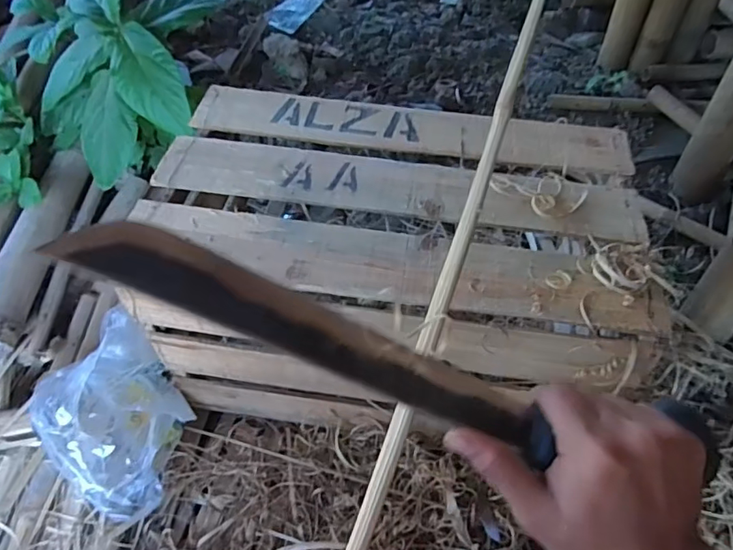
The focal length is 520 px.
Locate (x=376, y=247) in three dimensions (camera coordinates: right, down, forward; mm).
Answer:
(10, -31, 571)

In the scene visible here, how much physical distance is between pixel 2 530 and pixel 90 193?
627 millimetres

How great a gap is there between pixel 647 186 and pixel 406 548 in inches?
39.21

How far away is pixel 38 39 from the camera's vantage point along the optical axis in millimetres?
1033

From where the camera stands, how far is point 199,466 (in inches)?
30.25

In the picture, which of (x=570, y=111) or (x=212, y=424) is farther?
(x=570, y=111)

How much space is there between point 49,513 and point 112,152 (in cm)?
61.2

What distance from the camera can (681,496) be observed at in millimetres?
266

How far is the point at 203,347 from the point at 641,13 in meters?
1.38

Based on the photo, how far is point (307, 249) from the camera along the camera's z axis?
56.7 centimetres

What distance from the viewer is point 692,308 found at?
0.85m

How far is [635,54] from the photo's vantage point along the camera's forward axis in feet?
4.61

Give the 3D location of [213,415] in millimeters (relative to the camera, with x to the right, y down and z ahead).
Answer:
(-246, 225, 825)

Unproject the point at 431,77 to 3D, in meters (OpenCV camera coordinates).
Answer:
(0.180, -0.554, 1.449)

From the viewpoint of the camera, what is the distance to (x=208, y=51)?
1.53 metres

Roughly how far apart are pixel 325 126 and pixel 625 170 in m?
0.40

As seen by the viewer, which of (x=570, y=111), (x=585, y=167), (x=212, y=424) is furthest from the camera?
(x=570, y=111)

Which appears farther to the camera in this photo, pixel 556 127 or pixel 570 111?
pixel 570 111

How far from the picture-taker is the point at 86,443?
669mm

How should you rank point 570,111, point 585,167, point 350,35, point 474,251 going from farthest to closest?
point 350,35 > point 570,111 > point 585,167 > point 474,251

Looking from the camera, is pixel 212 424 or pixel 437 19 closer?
pixel 212 424

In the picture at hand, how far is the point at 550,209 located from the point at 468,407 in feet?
1.26

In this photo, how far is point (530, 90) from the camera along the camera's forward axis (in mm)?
1390
